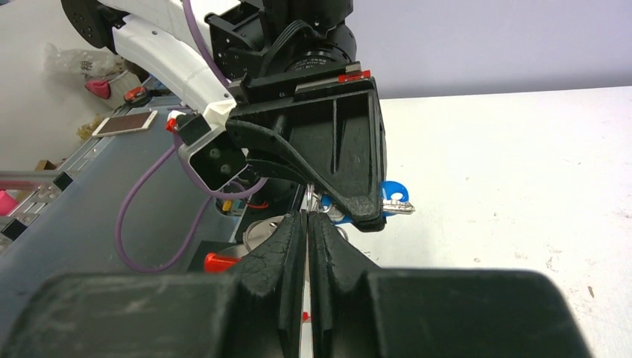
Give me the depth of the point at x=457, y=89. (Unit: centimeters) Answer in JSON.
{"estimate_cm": 64.1}

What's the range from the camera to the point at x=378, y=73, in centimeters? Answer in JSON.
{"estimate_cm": 65.4}

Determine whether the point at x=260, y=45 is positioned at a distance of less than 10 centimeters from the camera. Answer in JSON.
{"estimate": false}

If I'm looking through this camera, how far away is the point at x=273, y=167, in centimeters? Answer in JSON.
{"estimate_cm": 23.1}

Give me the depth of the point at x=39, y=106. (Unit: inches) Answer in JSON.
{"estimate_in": 82.6}

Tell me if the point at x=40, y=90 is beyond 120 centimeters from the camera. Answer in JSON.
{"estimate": true}

